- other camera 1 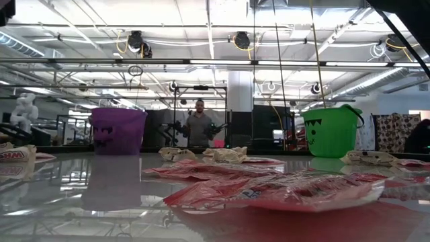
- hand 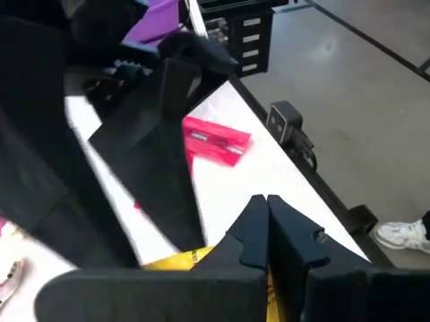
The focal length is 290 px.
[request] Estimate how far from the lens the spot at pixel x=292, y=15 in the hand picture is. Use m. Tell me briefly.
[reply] Estimated at 2.56 m.
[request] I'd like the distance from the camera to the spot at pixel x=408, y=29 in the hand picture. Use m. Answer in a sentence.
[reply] I'd estimate 2.30 m.
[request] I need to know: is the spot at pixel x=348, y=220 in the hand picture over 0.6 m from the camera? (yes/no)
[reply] No
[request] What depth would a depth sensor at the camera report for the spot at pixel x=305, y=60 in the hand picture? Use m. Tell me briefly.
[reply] Estimated at 2.07 m.
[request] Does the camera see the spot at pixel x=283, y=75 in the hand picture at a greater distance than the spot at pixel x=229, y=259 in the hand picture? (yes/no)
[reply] Yes
